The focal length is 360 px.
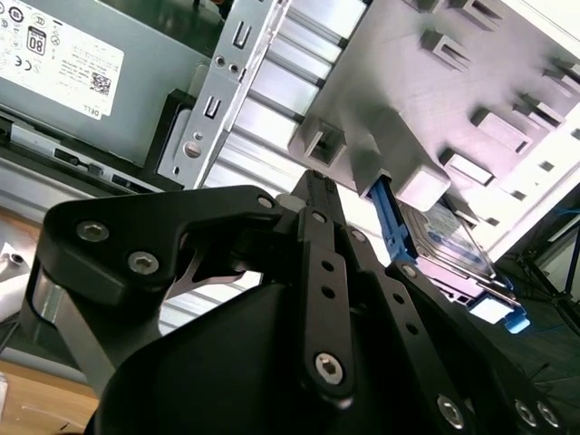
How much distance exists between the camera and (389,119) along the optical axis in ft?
1.09

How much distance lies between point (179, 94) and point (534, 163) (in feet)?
1.21

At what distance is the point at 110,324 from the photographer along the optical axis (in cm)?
7.1

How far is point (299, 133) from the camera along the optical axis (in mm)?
362

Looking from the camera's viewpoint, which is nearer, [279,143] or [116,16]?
[116,16]

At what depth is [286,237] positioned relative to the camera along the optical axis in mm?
113

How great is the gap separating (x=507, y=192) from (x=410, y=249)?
0.705ft

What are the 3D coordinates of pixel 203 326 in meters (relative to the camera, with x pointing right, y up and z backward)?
(-0.017, -0.022, -0.070)

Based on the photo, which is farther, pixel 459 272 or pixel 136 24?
pixel 459 272

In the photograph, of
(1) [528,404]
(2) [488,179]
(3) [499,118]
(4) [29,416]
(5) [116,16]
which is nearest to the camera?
(1) [528,404]

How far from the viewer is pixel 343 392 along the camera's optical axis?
0.06 metres

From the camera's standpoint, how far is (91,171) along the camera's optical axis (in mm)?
208

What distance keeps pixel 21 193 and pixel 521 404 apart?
0.50 metres

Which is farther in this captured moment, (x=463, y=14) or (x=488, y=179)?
(x=488, y=179)

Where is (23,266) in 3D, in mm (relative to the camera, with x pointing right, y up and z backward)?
(-318, -61, -424)

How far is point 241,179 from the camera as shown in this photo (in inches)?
15.64

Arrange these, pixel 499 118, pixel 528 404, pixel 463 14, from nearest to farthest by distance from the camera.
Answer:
1. pixel 528 404
2. pixel 463 14
3. pixel 499 118

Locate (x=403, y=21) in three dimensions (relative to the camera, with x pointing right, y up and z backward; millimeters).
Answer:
(98, 166, -304)

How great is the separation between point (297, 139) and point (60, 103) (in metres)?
0.22

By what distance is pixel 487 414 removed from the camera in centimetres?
8.1

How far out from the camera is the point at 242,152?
14.96 inches

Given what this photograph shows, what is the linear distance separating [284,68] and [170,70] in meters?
0.17

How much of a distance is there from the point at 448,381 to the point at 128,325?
0.07 metres
